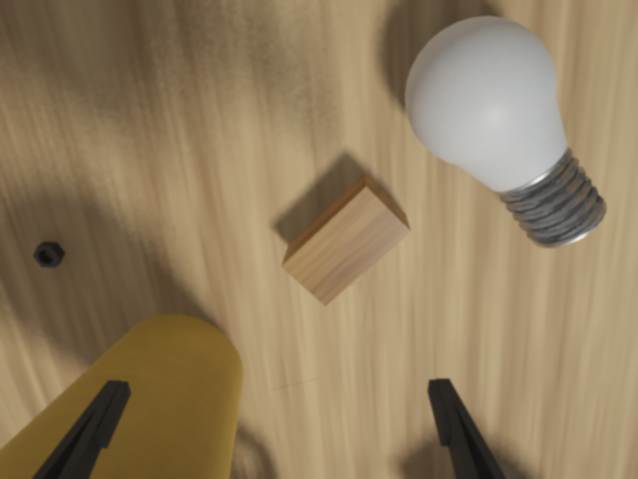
The distance from the camera to the nut at (45, 258) is 19.9 centimetres.
The distance from the camera to the spot at (354, 221) is 16.6 centimetres.
From where the picture was taken, the bulb at (503, 125) is about 12.9 centimetres away.
From where the picture was taken, the cup at (159, 411) is about 14.9 centimetres away.
Relative to the camera, the block at (345, 240) sits at a depth of 16.9 centimetres.
The segment joining the cup at (159, 411) and the block at (345, 240) has a length of 8.1 centimetres.
Between the spot at (478, 4) and the spot at (468, 21), the one that lies farther from the camera is the spot at (478, 4).
Comparing the spot at (75, 52) and the spot at (525, 312), the smaller distance from the camera belongs to the spot at (75, 52).
